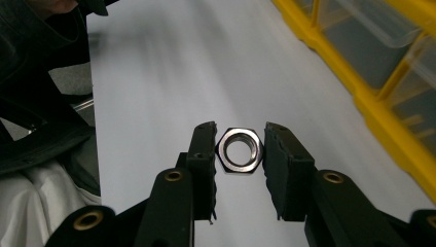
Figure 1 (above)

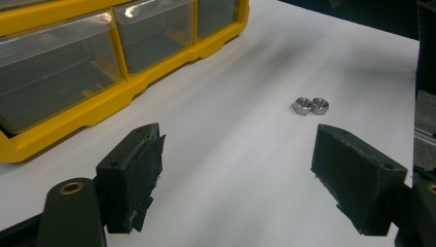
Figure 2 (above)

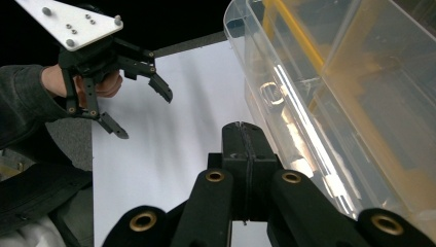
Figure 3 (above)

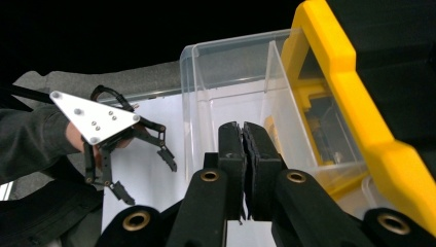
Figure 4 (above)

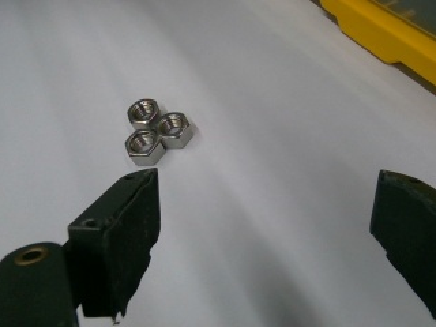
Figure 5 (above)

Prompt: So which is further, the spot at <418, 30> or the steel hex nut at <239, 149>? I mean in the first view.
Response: the steel hex nut at <239, 149>

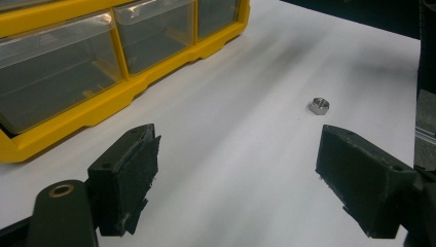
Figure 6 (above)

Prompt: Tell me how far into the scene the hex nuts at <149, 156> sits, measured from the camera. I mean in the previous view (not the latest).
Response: about 7.2 inches

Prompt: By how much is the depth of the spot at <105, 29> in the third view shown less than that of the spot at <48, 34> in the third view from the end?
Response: 30.3 inches

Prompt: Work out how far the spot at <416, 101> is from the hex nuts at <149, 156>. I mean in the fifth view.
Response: about 7.0 inches

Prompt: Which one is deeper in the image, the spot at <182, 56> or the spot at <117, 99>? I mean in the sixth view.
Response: the spot at <182, 56>

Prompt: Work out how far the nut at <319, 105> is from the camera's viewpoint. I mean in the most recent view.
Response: about 11.5 inches

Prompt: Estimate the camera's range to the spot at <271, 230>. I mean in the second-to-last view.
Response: about 6.2 inches

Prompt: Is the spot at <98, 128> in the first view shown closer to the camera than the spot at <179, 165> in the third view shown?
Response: yes

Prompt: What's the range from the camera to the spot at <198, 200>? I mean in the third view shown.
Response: about 2.4 inches

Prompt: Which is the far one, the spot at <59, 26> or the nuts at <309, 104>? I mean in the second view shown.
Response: the nuts at <309, 104>

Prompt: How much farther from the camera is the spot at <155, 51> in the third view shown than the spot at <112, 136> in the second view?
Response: 40.9 inches

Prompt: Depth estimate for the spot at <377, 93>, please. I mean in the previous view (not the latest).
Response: about 7.7 inches

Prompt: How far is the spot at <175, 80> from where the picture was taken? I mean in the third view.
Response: about 18.4 inches

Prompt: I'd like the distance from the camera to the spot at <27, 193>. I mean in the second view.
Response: about 7.6 inches

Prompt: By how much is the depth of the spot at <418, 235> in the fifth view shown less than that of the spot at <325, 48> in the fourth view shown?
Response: 3.0 inches

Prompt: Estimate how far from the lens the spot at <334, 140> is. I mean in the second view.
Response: about 3.3 inches

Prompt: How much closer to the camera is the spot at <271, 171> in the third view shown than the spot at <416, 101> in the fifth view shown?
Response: 4.2 inches

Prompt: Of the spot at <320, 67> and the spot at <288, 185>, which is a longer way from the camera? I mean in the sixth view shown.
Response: the spot at <320, 67>

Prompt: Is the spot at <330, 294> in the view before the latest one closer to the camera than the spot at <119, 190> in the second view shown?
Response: no

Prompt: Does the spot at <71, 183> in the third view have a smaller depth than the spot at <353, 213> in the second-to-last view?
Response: no

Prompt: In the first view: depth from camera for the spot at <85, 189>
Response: about 14.3 inches

